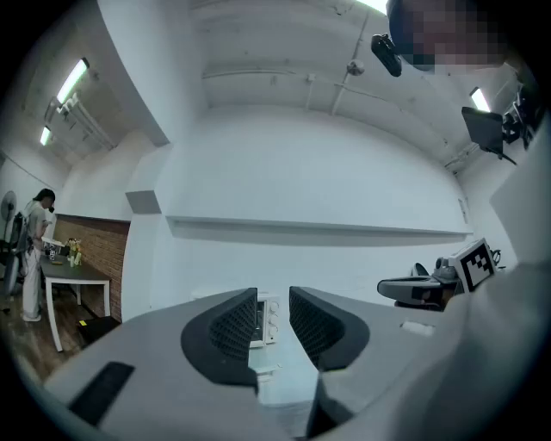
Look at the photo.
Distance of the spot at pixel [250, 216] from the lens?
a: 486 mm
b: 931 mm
b

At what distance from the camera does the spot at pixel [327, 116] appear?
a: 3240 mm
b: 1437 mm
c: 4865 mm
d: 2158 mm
b

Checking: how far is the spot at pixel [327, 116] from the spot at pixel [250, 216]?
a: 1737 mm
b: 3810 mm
a

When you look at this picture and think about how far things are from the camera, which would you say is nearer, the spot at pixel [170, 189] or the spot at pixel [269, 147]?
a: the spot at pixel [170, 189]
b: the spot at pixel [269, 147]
a

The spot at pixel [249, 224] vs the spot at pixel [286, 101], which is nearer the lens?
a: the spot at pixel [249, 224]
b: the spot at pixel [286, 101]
a

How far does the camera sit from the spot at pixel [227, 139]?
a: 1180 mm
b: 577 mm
a

